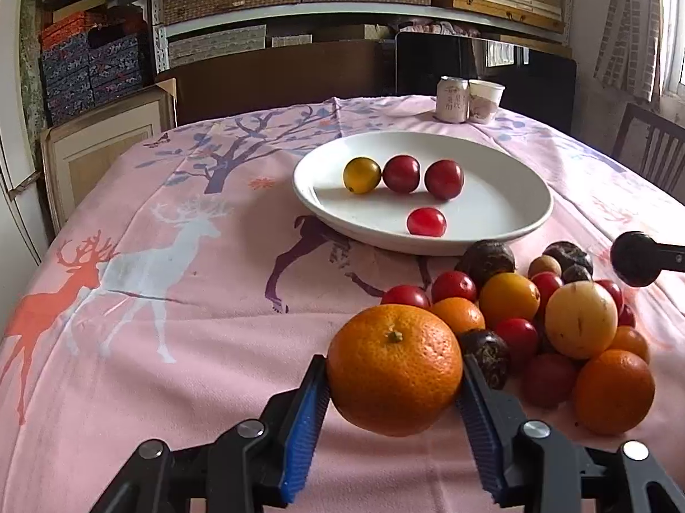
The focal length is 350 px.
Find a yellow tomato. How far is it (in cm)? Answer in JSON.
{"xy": [362, 174], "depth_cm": 32.4}
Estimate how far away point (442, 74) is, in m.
1.215
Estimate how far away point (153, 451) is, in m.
0.060
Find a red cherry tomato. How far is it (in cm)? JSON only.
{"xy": [427, 222], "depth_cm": 26.7}
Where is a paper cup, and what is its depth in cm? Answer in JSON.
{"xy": [485, 100], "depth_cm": 59.9}
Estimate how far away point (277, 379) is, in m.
0.180
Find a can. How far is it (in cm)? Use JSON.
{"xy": [452, 100], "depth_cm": 59.8}
